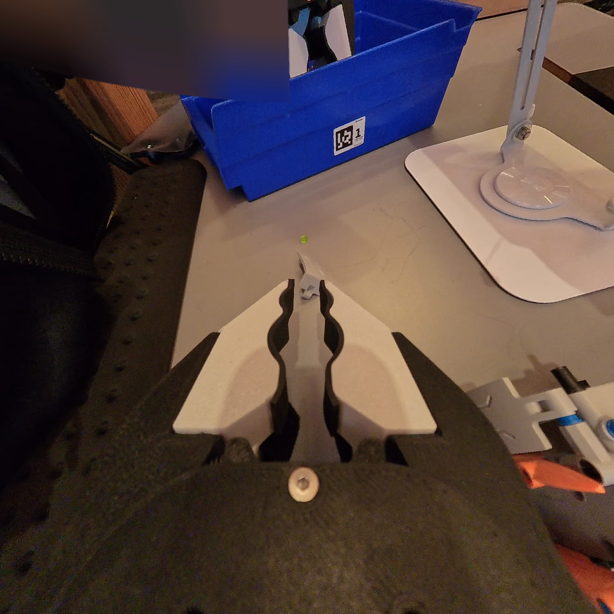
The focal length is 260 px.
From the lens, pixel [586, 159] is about 0.265 metres away.
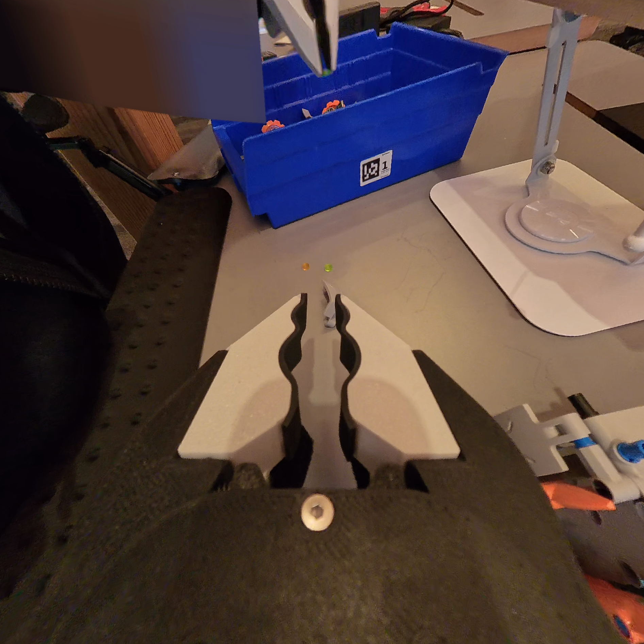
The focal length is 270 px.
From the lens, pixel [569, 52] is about 0.218 metres away.
